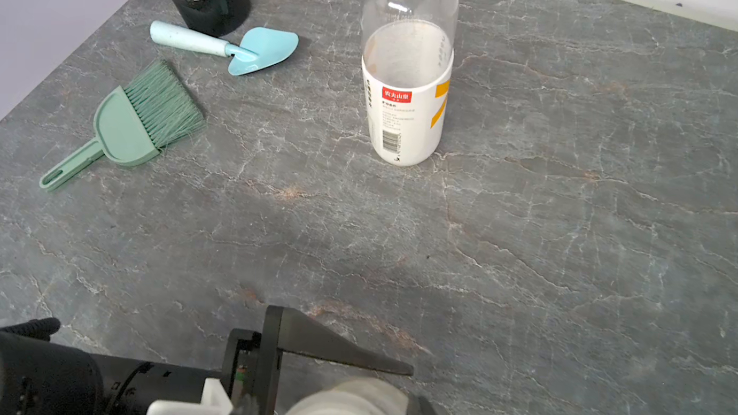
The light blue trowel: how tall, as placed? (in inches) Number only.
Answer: 1.2
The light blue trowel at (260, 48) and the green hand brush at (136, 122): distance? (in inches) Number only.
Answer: 6.6
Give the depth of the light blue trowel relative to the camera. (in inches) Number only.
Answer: 16.9
